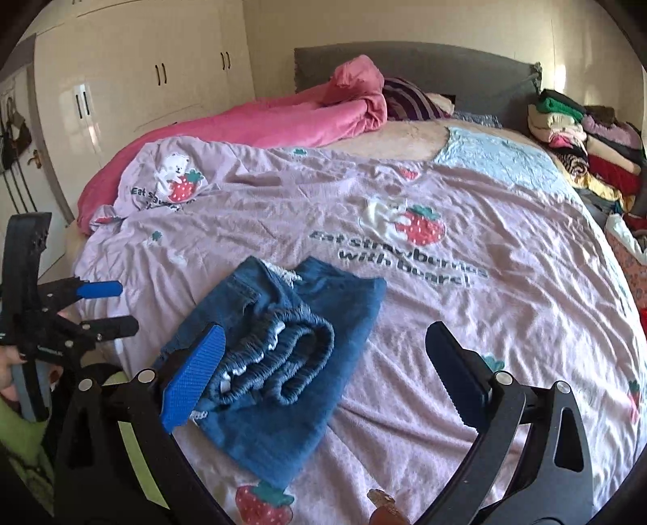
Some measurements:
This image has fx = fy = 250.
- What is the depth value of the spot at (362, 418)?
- ~174 mm
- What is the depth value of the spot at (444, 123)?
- ~1158 mm
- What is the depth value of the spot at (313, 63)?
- ~1741 mm
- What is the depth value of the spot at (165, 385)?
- ~61 mm
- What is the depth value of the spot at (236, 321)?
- ~226 mm
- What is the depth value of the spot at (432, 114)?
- ~1222 mm
